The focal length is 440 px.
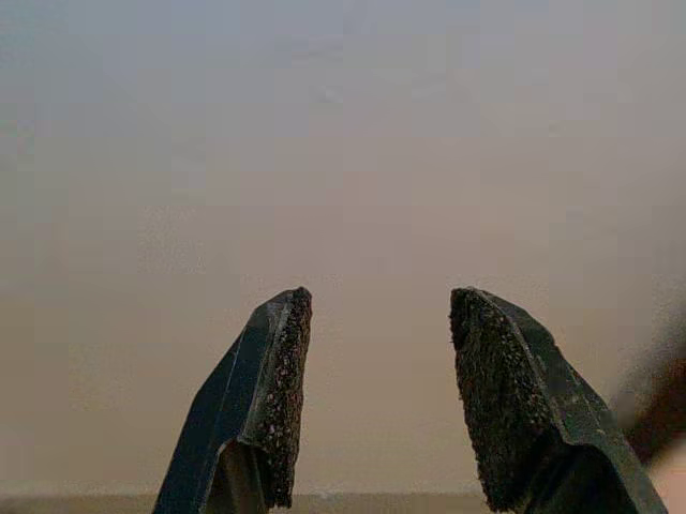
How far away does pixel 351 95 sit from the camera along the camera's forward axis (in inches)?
10.67

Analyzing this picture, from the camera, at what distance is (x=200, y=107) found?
289 mm

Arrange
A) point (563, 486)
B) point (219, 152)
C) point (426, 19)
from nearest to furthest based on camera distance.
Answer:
1. point (563, 486)
2. point (426, 19)
3. point (219, 152)

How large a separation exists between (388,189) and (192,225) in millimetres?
168

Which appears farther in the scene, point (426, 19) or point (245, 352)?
point (426, 19)

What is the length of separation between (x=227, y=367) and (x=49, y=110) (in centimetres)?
31.7

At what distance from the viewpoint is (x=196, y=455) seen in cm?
6.4

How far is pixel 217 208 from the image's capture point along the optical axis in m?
0.349

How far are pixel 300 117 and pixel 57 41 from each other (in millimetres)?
156

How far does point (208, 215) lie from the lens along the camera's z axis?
1.171ft

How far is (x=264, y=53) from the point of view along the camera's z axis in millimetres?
259

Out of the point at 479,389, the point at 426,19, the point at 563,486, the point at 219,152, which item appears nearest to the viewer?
the point at 563,486

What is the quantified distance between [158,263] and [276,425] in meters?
0.370

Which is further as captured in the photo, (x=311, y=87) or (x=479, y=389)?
(x=311, y=87)

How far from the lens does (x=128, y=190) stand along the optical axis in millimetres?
347

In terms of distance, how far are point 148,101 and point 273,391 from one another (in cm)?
27.7

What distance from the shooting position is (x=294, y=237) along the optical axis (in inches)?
14.20

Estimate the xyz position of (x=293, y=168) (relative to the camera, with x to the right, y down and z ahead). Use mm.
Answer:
(-35, -63, 314)

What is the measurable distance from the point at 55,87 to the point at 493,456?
34.0cm

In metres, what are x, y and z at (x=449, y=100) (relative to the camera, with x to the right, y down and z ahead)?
(0.066, -0.096, 0.267)

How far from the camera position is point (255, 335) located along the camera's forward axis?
0.276 feet

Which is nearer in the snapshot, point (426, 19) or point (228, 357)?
point (228, 357)

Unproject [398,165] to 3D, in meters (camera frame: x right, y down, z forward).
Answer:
(0.039, -0.063, 0.303)
